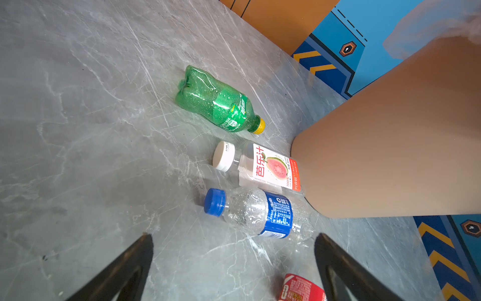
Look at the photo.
Input: quick one: in the image, would the green bottle @ (206, 96) go down or up to get to the blue cap @ (214, 204)?
Output: Down
Input: For the blue cap @ (214, 204) to reach the yellow cap @ (261, 128), which vertical direction in the image does it need to move?
Output: Up
Input: Would the fingertips end up short of the blue cap @ (214, 204) if the gripper moved forward exactly 4.9 cm? (yes/no)
Output: Yes
Input: Seen from the camera, does the blue cap @ (214, 204) have to move closer or farther to get over to the yellow cap @ (261, 128)?
Output: Farther
Input: Keeping the blue cap @ (214, 204) fixed, does the gripper need to slide rightward to come in line with it? (yes/no)
Output: No
Input: Horizontally, does moving the gripper right lead toward the yellow cap @ (261, 128)? (yes/no)
Output: Yes
